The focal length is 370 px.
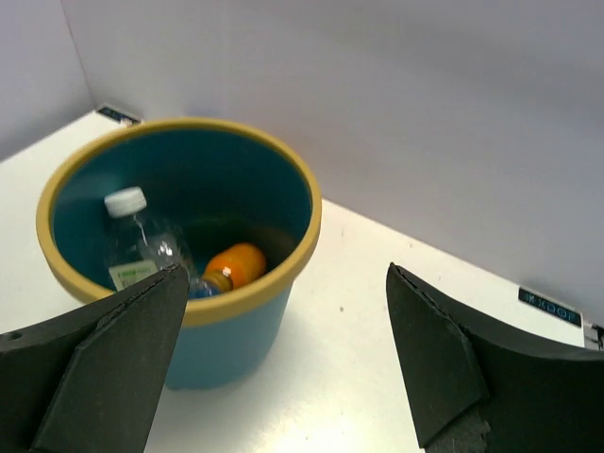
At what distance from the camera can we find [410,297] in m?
0.118

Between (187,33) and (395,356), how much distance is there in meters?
0.654

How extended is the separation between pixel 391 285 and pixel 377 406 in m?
0.428

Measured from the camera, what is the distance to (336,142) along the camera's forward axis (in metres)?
0.664

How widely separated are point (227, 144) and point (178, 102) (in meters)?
0.418

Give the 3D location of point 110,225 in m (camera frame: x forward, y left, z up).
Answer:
(0.402, 0.210, 0.008)

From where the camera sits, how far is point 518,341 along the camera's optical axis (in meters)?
0.075

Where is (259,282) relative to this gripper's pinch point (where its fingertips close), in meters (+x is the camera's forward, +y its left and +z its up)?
(0.139, 0.027, -0.023)

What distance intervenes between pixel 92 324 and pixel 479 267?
2.365 ft

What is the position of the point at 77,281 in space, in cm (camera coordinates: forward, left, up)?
(26.6, 16.3, -3.6)

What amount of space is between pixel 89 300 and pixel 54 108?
745 millimetres

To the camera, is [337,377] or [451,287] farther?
[451,287]

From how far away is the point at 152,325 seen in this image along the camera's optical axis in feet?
0.371

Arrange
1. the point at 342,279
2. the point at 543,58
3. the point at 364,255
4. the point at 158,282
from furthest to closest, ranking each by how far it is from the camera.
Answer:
the point at 364,255
the point at 342,279
the point at 543,58
the point at 158,282

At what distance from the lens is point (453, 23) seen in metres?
0.470

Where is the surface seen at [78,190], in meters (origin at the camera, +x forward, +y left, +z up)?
(0.359, 0.219, 0.041)

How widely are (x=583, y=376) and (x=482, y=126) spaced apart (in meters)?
0.564

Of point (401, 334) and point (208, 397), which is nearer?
point (401, 334)

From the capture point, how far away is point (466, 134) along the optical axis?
0.551 m

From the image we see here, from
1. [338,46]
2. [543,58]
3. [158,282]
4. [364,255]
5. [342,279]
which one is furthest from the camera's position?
[364,255]

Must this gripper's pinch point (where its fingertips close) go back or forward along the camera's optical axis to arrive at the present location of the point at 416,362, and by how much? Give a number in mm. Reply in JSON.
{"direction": "back", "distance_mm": 38}

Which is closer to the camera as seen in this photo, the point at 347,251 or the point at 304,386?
the point at 304,386

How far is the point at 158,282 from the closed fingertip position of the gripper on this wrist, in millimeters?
50

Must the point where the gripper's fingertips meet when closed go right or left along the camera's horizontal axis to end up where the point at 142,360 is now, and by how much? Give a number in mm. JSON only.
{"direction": "left", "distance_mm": 40}

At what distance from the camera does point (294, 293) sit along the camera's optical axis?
608mm

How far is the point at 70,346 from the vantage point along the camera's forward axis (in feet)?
0.243

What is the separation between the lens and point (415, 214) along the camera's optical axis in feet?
2.245
